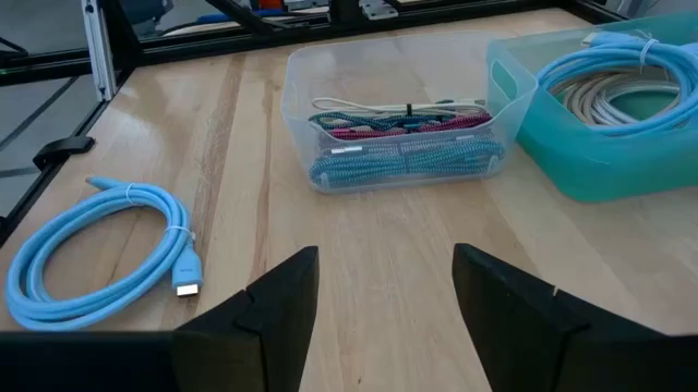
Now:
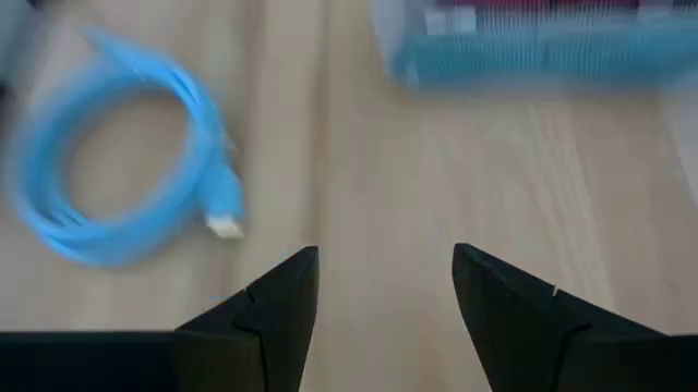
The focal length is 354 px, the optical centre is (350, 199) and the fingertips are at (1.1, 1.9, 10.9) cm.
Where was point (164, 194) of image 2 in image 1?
[139, 267]
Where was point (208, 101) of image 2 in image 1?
[182, 210]
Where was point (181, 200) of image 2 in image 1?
[154, 275]
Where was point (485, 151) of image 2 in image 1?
[379, 223]
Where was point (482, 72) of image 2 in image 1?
[372, 177]
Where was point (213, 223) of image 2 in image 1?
[178, 288]
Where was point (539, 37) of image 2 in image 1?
[402, 151]
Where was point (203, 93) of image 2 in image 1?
[178, 203]
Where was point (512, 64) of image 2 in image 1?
[389, 170]
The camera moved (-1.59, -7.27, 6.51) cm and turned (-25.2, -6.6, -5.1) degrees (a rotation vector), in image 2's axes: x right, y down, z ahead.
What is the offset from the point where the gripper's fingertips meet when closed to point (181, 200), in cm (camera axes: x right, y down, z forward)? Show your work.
Match in image 1: (154, 275)
Lens distortion: small
With the camera's turn undone = (154, 275) rotated by (25.2, 6.6, 5.1) degrees = (204, 101)
Shift in y = 101 - 200 = -99 px
Pixels from centre = 101 - 199 = -98 px
Depth = (focal length × move down - pixels from centre × move ahead) / shift = (354 × (-7.27) - (-98) × 6.51) / (-99) = (-2573.58 - (-637.98)) / (-99) = -1935.6 / (-99) = 19.6 cm
Right of the camera = (x - centre x) × depth / focal length = (181 - 350) × 19.6 / 354 = -9.4 cm
Down from the camera = (y - centre y) × depth / focal length = (200 - 199) × 19.6 / 354 = 0.1 cm
Offset = (right, down, depth) - fingertips = (-9.4, 0.1, 19.6) - (1.1, 1.9, 10.9) = (-10.5, -1.8, 8.7) cm
Between the fingers? no
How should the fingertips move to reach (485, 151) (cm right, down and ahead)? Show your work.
Match in image 1: (379, 223)
Lens distortion: small
With the camera's turn undone = (379, 223) rotated by (25.2, 6.6, 5.1) degrees = (430, 65)
Shift in y = 65 - 151 = -86 px
Pixels from centre = 65 - 199 = -134 px
Depth = (focal length × move down - pixels from centre × move ahead) / shift = (354 × (-7.27) - (-134) × 6.51) / (-86) = (-2573.58 - (-872.34)) / (-86) = -1701.24 / (-86) = 19.8 cm
Right of the camera = (x - centre x) × depth / focal length = (485 - 350) × 19.8 / 354 = 7.6 cm
Down from the camera = (y - centre y) × depth / focal length = (151 - 199) × 19.8 / 354 = -2.7 cm
Offset = (right, down, depth) - fingertips = (7.6, -2.7, 19.8) - (1.1, 1.9, 10.9) = (6.5, -4.6, 8.9) cm
Between the fingers? no
